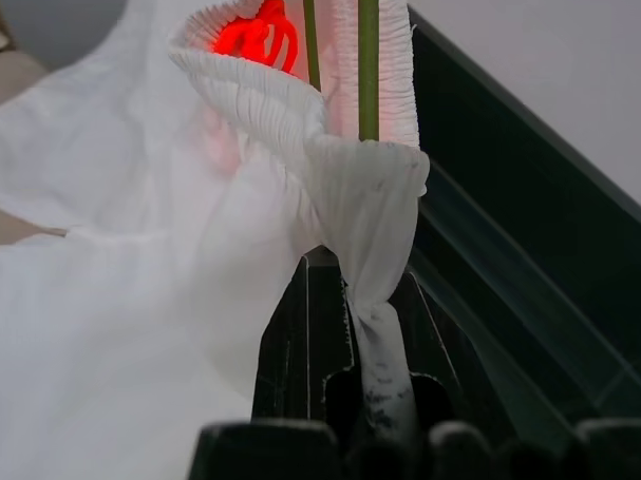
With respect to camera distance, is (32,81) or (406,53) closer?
(406,53)

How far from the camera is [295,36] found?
13.8 centimetres

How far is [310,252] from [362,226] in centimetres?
1.3

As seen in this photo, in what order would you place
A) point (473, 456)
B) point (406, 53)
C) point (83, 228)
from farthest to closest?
1. point (83, 228)
2. point (406, 53)
3. point (473, 456)

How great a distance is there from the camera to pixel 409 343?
0.06 meters

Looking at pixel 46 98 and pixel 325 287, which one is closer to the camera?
pixel 325 287

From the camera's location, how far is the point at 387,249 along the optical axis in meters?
0.07

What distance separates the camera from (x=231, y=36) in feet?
0.46

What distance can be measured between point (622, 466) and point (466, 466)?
17 millimetres

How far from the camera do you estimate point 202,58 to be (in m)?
0.11

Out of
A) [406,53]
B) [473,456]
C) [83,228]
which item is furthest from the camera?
[83,228]

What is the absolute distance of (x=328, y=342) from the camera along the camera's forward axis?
0.202 ft

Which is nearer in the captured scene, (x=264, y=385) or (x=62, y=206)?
(x=264, y=385)

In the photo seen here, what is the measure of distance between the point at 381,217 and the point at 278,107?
0.166 ft

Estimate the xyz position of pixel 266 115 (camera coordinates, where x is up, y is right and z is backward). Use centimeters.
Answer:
(3.2, -1.4, -10.5)

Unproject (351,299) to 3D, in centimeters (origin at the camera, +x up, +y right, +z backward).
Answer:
(-0.9, 0.5, -6.7)

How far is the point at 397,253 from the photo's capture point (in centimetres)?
6.7

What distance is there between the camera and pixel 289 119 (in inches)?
3.87

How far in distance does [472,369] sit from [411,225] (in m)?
0.02

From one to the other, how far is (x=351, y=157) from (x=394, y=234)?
14 millimetres

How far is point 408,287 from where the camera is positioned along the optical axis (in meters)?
0.07

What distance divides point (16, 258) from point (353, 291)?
306mm

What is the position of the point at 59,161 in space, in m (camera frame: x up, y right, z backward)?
(0.064, -0.212, -0.333)
